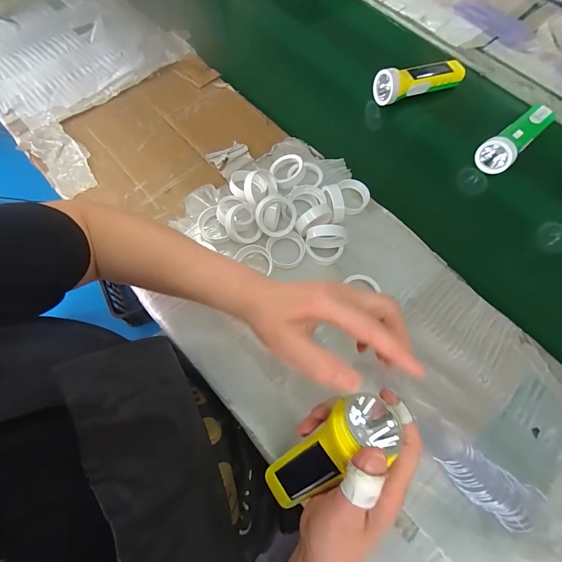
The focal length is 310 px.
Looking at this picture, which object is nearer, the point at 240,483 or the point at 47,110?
the point at 240,483

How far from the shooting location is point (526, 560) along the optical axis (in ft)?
1.017

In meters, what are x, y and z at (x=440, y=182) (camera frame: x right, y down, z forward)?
(0.325, -0.199, 0.622)

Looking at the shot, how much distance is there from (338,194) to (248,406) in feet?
0.960

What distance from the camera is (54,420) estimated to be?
16.9 cm

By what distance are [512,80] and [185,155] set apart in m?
0.637

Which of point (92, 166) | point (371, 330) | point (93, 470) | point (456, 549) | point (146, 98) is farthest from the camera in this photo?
point (146, 98)

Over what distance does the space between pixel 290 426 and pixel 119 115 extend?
0.546 meters

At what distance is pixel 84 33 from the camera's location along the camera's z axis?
57.9 centimetres

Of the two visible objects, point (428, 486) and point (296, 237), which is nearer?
point (428, 486)

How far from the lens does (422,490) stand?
32.7 centimetres

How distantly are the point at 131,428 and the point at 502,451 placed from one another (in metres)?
0.389

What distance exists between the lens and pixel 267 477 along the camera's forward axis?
0.312 m

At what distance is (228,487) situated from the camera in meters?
0.300

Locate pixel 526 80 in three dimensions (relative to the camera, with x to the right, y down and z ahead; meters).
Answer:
(0.475, -0.389, 0.592)

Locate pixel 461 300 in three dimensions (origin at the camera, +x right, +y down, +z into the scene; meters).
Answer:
(0.240, 0.026, 0.408)

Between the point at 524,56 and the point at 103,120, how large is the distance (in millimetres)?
807

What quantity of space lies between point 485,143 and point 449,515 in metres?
0.511

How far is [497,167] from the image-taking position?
0.494 metres

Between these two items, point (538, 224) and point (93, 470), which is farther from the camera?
point (538, 224)

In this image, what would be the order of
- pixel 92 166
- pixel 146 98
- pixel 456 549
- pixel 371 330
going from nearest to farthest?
pixel 371 330 < pixel 456 549 < pixel 92 166 < pixel 146 98

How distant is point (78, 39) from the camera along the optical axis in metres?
0.572

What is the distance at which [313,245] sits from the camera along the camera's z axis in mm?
423
